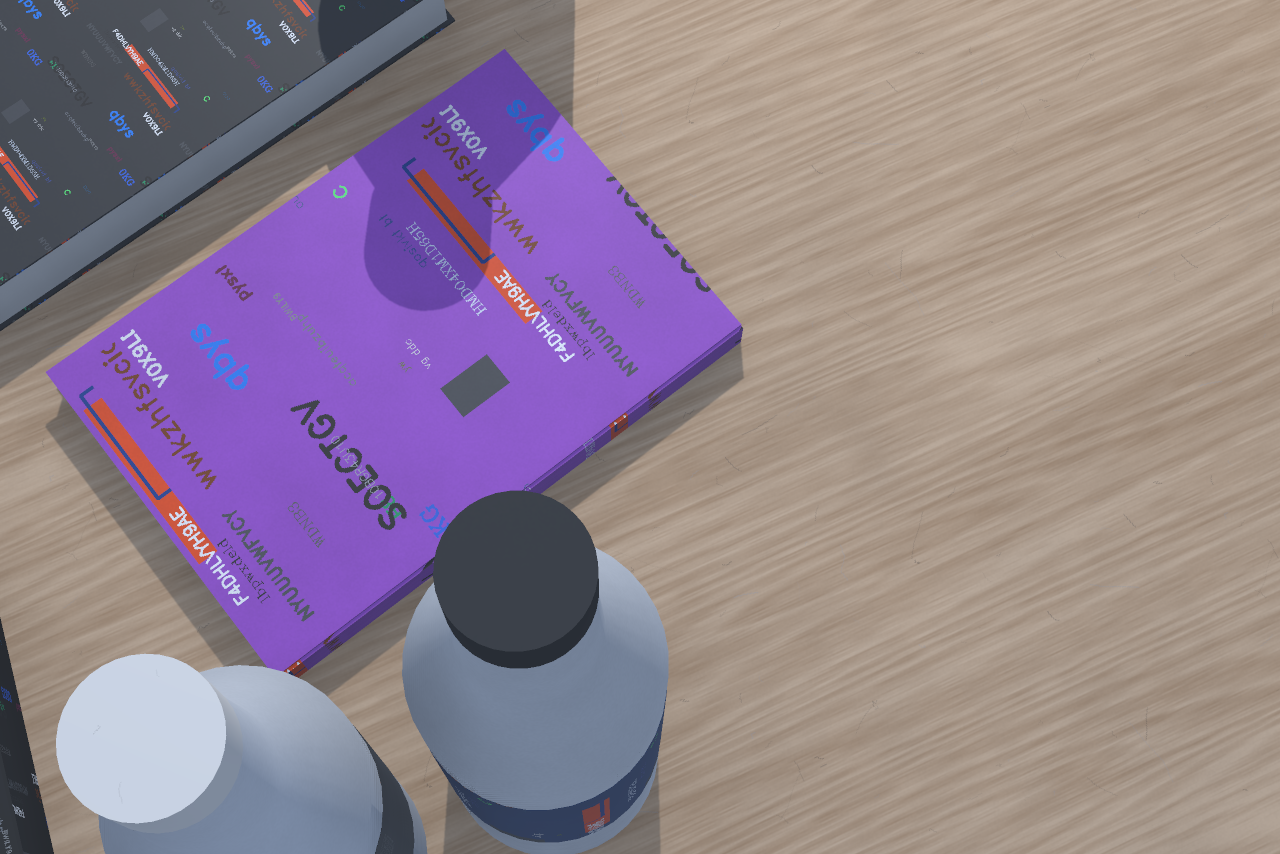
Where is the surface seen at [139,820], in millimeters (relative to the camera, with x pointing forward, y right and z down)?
(360, -87, 69)

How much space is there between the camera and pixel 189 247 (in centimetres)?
63.9

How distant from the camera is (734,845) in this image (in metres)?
0.587

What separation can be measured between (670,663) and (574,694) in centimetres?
18.2

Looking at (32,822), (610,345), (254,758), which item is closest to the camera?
(254,758)

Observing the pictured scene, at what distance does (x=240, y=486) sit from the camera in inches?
23.72

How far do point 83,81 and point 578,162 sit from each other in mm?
152

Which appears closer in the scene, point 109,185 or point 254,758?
point 254,758

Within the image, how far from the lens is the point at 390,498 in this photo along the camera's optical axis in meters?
0.602

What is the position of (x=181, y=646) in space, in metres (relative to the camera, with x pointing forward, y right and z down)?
(0.602, -0.134, 0.064)

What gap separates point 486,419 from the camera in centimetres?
60.9

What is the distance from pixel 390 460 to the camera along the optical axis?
0.605 meters

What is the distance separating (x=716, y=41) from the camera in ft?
2.170

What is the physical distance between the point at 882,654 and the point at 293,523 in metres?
0.176

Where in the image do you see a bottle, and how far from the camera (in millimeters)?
[537, 676], 396 millimeters

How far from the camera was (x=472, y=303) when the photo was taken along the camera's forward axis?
620mm

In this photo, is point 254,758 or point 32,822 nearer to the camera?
point 254,758

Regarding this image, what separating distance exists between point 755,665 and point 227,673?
0.645 ft
